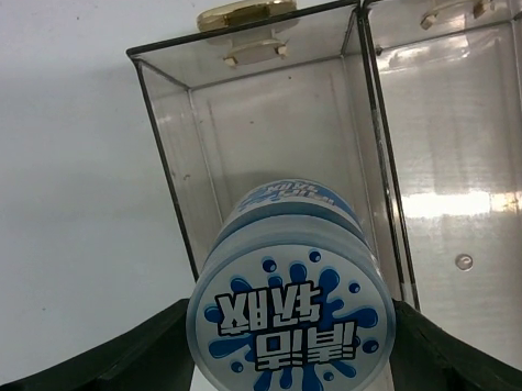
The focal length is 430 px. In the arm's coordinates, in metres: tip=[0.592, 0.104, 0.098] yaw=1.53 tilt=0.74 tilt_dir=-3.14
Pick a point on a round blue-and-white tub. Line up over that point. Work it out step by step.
Round blue-and-white tub: pixel (289, 348)
Going straight down, the gripper lands at: (290, 309)
Offset right in the picture ≈ 0.002 m
Offset up in the picture ≈ -0.004 m
Picture right, in the arm's axes = (cos(yaw), sin(yaw)) = (cos(1.53), sin(1.53)) = (0.041, 0.999)
Picture up, in the arm's axes = (-sin(yaw), cos(yaw)) = (-0.999, 0.041)
Move = offset right × picture right + offset up × picture up = 0.002 × (0.041, 0.999) + (-0.004) × (-0.999, 0.041) = (0.004, 0.002) m
New position = tip + move = (0.592, 0.104) + (0.004, 0.002) = (0.596, 0.106) m
Length of the move = √(0.004² + 0.002²) = 0.004 m
Lined up before the move (within 0.02 m)? 0.004 < 0.02, so yes
